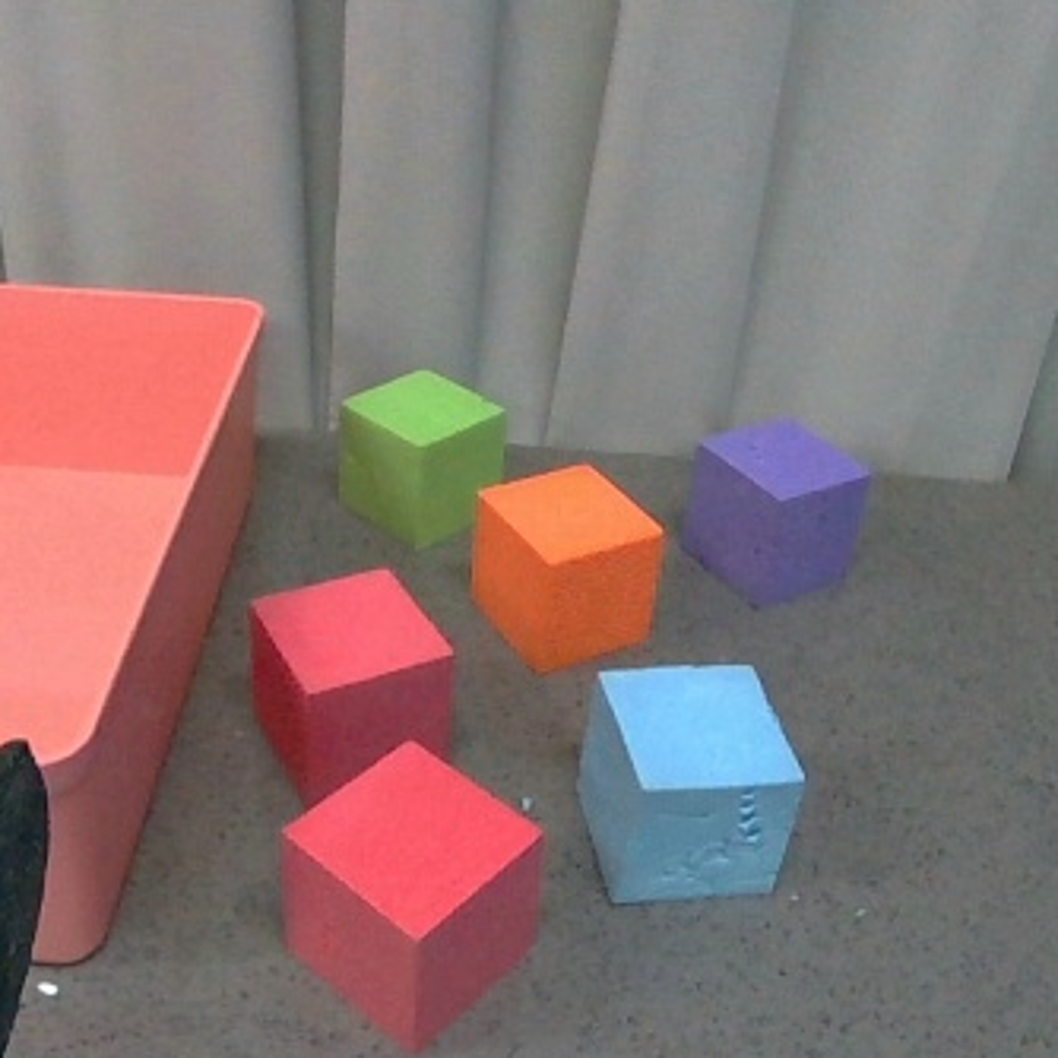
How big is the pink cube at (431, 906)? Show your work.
Actual size ~ 8.3 cm
Endpoints: (326, 801), (503, 978)
Size in the image = sqrt((503 - 326)**2 + (978 - 801)**2) = 250 px
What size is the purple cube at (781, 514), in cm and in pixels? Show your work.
Actual size ~ 8.0 cm
Endpoints: (691, 500), (857, 526)
Size in the image = sqrt((857 - 691)**2 + (526 - 500)**2) = 168 px
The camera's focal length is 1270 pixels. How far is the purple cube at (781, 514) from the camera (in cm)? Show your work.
Depth = focal length * actual size / size in the image = 1270 * 8.0 / 168 = 60.5 cm
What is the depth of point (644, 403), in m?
0.712
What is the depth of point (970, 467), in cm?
72.8
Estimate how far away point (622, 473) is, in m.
0.709
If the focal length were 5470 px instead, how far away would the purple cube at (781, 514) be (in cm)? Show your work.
Depth = focal length * actual size / size in the image = 5470 * 8.0 / 168 = 260.5 cm
